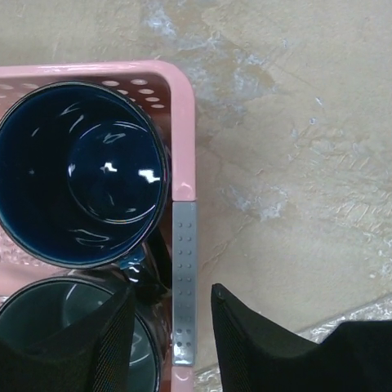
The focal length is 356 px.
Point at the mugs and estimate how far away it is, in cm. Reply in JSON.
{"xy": [75, 171], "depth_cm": 23.2}
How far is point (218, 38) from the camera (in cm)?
23.9
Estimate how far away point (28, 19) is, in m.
0.26
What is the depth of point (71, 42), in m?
0.25
